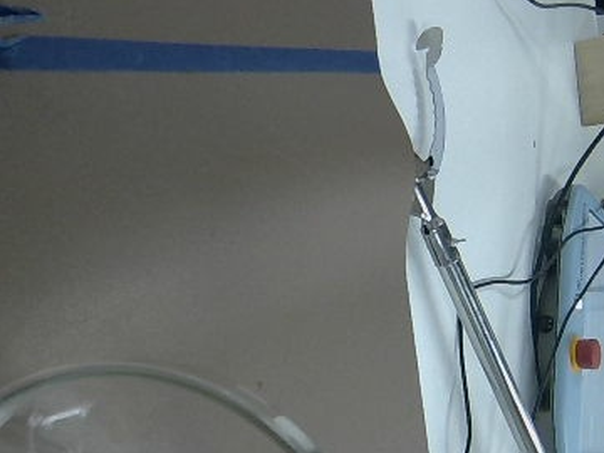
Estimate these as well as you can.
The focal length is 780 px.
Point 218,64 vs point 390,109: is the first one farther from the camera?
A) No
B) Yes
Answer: A)
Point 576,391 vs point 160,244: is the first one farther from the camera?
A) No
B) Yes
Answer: B)
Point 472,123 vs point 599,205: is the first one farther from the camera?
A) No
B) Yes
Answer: A)
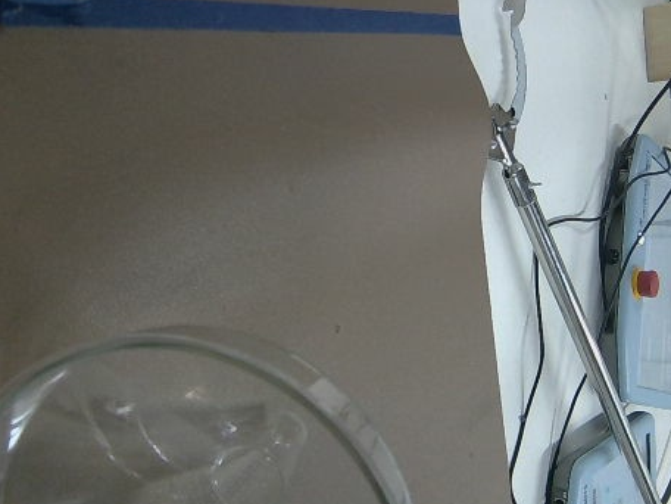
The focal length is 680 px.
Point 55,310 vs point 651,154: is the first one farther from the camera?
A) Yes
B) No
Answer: B)
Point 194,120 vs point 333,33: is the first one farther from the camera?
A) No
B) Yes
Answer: A)
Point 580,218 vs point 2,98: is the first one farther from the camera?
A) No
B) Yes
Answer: B)
